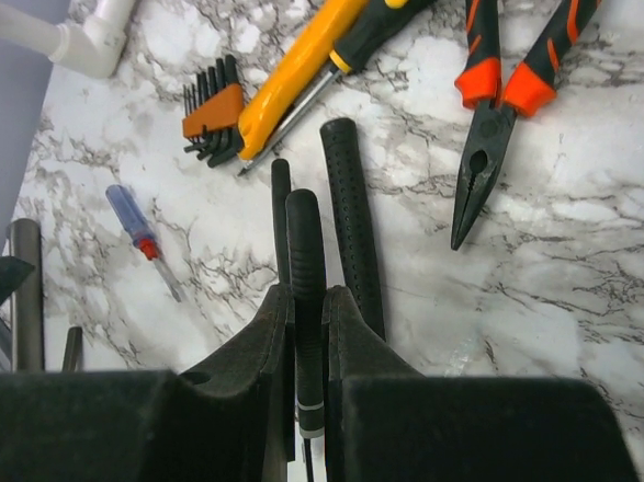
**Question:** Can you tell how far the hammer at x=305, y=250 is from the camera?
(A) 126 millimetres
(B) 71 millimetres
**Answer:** A

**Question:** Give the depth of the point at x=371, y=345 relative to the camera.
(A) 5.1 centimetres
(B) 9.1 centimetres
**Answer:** B

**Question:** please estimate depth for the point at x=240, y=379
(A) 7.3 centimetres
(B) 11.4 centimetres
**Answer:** A

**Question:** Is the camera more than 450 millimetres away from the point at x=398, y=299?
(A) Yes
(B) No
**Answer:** B

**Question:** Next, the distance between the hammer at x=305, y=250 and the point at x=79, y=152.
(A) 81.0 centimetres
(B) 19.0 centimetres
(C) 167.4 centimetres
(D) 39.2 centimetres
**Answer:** D

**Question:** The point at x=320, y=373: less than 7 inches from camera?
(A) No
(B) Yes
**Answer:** B

